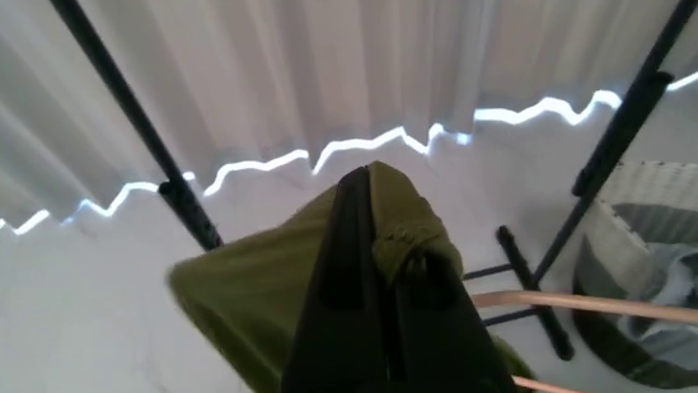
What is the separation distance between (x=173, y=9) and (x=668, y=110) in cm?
175.3

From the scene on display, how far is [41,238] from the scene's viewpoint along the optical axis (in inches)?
57.52

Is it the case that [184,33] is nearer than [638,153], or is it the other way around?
[184,33]

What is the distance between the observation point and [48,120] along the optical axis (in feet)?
3.989

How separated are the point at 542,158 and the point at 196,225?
1284mm

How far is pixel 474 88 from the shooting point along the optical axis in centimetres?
141.3

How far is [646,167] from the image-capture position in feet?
2.981

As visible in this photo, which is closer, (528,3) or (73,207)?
(528,3)

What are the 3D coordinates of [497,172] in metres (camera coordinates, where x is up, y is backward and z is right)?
(0.086, -1.485, 0.530)

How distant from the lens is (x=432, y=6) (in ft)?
3.875

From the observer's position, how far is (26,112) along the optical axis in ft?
3.788

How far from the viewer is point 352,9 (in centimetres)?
116.3

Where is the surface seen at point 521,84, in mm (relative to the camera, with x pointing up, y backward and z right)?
(405, -1504, 626)

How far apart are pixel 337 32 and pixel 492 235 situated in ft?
2.621

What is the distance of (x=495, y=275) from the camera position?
1.259m

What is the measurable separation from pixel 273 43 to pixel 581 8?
96.2cm

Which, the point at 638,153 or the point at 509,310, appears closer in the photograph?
the point at 509,310

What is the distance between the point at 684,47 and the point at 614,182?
92.1 centimetres

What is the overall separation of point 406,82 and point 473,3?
31.9cm

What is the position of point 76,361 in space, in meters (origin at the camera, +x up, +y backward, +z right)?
(-0.498, -1.206, -0.818)

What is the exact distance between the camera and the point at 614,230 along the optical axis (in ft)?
2.698
